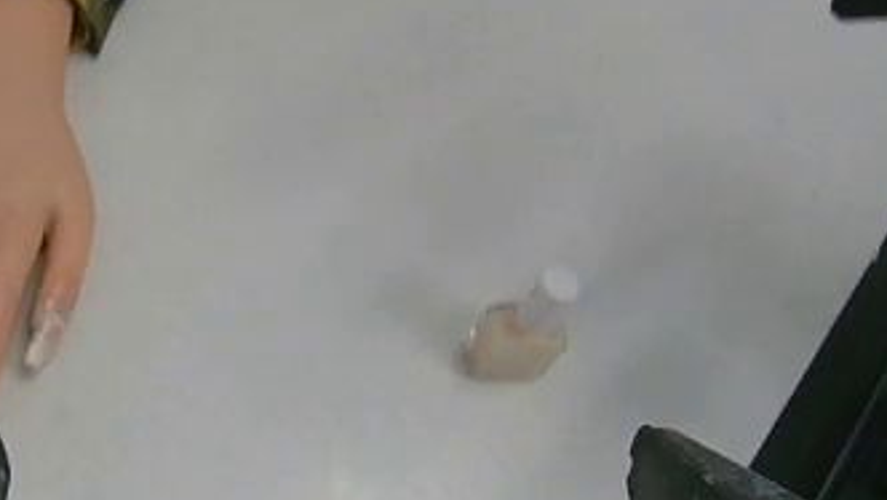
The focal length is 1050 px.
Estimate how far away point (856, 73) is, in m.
0.634
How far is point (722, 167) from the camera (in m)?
0.563
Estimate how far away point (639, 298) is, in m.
0.503
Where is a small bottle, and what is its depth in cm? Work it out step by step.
Position in the image: (514, 343)
Edge pixels: (500, 302), (554, 357)
Apparent span = sqrt((554 - 500)^2 + (357 - 302)^2) = 77 px
Real span: about 3.3 cm
Distance = focal length * real span / apparent span = 1050 * 3.3 / 77 = 45.0 cm
